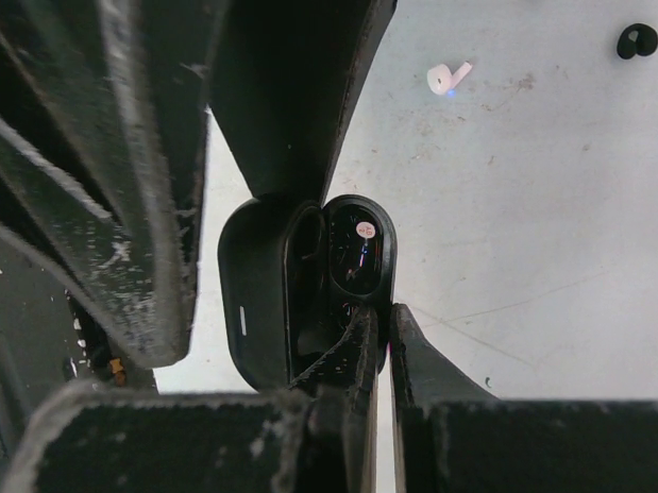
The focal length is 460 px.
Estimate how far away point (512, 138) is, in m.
0.319
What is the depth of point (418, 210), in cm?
31.8
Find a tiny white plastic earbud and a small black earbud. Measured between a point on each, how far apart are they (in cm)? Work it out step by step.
Tiny white plastic earbud: pixel (442, 80), depth ~ 27.9 cm
Small black earbud: pixel (636, 43), depth ~ 31.5 cm
Offset in the image plane ~ 14.5 cm
Depth offset = 31.5 - 27.9 = 3.6 cm
Distance = sqrt(offset in the image plane**2 + depth offset**2) = sqrt(14.5**2 + 3.6**2) = 14.9 cm
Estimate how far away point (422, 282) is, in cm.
33.9
